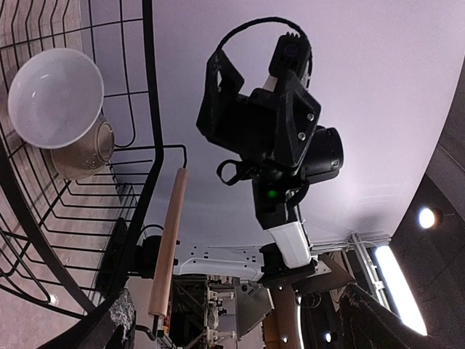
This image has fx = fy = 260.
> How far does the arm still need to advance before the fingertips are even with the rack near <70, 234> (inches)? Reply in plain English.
8.6 in from the fingertips.
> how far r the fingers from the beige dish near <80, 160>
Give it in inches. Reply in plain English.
I estimate 11.8 in.
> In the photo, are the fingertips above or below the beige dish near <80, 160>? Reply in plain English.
In the photo, the fingertips are below the beige dish near <80, 160>.
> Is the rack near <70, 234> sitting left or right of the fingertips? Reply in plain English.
Left!
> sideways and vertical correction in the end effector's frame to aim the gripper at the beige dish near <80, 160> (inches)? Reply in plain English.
It's 8.0 in left and 1.1 in down.
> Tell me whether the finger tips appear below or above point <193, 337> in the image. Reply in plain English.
The finger tips appear above point <193, 337> in the image.
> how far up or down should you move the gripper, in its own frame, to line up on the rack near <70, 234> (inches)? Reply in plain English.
Go 6.3 in down.
